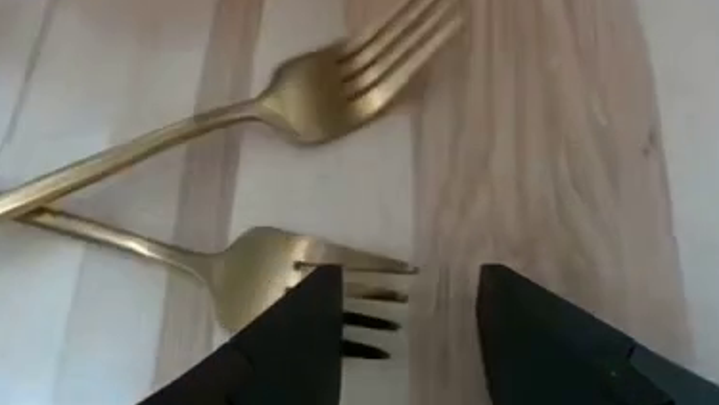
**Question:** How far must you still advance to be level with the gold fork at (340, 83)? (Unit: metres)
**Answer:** 0.043 metres

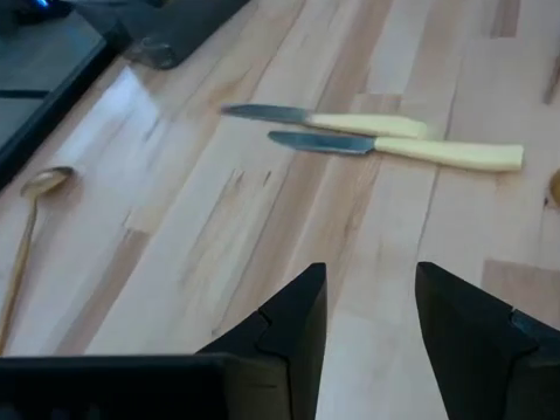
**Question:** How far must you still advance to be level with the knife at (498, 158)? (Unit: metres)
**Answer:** 0.173 metres

